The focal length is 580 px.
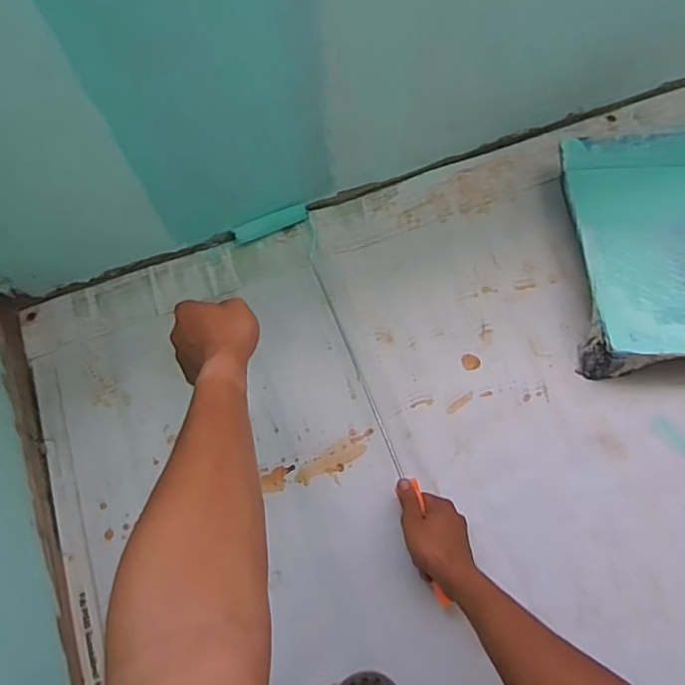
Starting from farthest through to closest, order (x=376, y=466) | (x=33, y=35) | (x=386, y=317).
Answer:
(x=386, y=317) → (x=376, y=466) → (x=33, y=35)

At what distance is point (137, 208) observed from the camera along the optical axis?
733mm

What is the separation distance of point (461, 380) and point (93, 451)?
0.475 metres

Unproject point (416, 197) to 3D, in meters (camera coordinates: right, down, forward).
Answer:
(0.110, -0.215, 0.860)

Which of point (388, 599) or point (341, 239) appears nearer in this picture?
point (388, 599)

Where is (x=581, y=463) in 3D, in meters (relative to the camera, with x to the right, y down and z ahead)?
(0.288, 0.145, 0.695)

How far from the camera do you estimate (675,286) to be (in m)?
0.757

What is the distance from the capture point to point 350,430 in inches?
28.58

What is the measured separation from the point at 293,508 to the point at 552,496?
1.006ft

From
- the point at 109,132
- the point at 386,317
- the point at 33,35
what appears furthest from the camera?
the point at 386,317

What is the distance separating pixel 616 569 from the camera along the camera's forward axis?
0.650m

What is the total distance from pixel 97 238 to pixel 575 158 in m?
0.657

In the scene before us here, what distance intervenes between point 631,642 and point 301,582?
36.1cm

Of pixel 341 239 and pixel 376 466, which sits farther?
pixel 341 239

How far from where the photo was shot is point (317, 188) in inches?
32.64

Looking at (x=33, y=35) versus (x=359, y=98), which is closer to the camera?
(x=33, y=35)

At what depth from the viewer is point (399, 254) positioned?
31.77 inches

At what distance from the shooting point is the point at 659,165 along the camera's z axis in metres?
0.799

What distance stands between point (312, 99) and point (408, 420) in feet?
1.341

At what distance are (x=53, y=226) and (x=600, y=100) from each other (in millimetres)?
808

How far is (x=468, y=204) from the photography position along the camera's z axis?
2.797 ft

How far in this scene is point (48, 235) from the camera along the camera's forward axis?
2.405ft

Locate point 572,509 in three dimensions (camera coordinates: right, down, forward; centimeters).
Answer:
(27.0, 19.5, 67.8)
